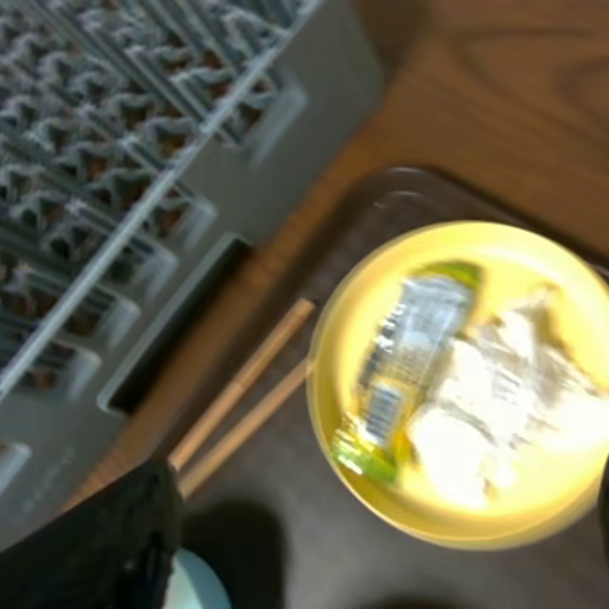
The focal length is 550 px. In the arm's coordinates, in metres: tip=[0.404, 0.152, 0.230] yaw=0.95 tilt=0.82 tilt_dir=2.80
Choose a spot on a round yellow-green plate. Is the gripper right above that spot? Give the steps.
Round yellow-green plate: pixel (525, 263)
Spot straight below the gripper: (496, 502)
Offset right in the image ≈ 0.026 m
Offset up in the image ≈ 0.135 m
Image right, in the arm's axes = (cos(yaw), sin(yaw)) = (cos(0.95), sin(0.95)) = (0.582, 0.813)
Image up, in the arm's axes = (-sin(yaw), cos(yaw)) = (-0.813, 0.582)
Move = offset right * image right + offset up * image up = 0.026 * (0.582, 0.813) + 0.135 * (-0.813, 0.582) = (-0.095, 0.100) m
New position = tip + move = (0.404, 0.152) + (-0.095, 0.100) = (0.309, 0.252) m
Distance to move = sqrt((-0.095)^2 + 0.100^2) = 0.138 m
Lined up (within 0.02 m)? 0.138 >= 0.02, so no
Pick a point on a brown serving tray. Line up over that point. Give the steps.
Brown serving tray: pixel (318, 557)
Spot straight below the gripper: (496, 502)
Offset right in the image ≈ -0.107 m
Offset up in the image ≈ -0.031 m
Image right, in the arm's axes = (cos(yaw), sin(yaw)) = (cos(0.95), sin(0.95)) = (0.582, 0.813)
Image up, in the arm's axes = (-sin(yaw), cos(yaw)) = (-0.813, 0.582)
Move = offset right * image right + offset up * image up = -0.107 * (0.582, 0.813) + (-0.031) * (-0.813, 0.582) = (-0.037, -0.105) m
New position = tip + move = (0.404, 0.152) + (-0.037, -0.105) = (0.367, 0.047) m
Distance to move = sqrt((-0.037)^2 + (-0.105)^2) = 0.111 m
Lined up already (within 0.02 m)? 0.111 >= 0.02, so no
